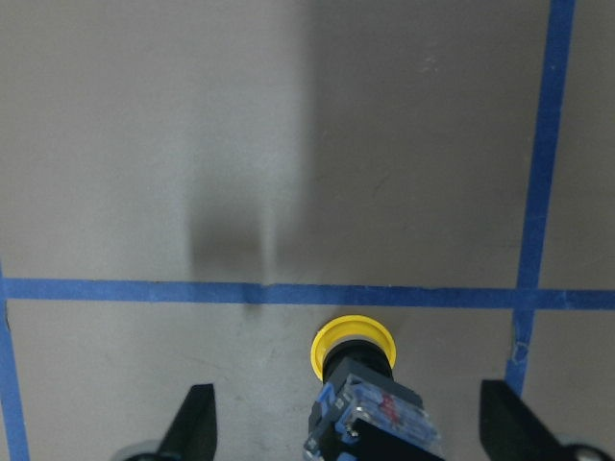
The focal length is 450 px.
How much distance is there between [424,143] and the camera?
18.5cm

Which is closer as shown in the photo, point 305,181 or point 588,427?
point 305,181

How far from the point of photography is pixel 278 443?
0.719 feet

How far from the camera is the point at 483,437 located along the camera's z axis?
144mm

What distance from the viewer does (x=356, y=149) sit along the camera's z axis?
0.185m

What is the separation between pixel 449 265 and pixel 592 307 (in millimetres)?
71

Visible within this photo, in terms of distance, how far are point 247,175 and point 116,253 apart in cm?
6.7

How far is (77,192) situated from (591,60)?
21.8 cm

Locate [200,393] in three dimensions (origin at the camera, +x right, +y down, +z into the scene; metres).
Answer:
(-0.034, 0.050, 0.138)

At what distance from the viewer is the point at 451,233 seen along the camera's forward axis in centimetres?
19.5

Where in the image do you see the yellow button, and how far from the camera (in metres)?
(361, 385), 0.151 metres

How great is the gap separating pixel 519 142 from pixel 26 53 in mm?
202

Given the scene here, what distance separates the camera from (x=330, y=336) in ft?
0.656

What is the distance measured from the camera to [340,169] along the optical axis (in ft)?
0.614

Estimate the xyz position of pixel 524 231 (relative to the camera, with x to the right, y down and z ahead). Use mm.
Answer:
(94, 0, 195)

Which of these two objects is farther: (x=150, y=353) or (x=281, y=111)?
(x=150, y=353)

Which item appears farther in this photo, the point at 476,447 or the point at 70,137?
the point at 476,447

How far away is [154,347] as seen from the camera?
20.5cm
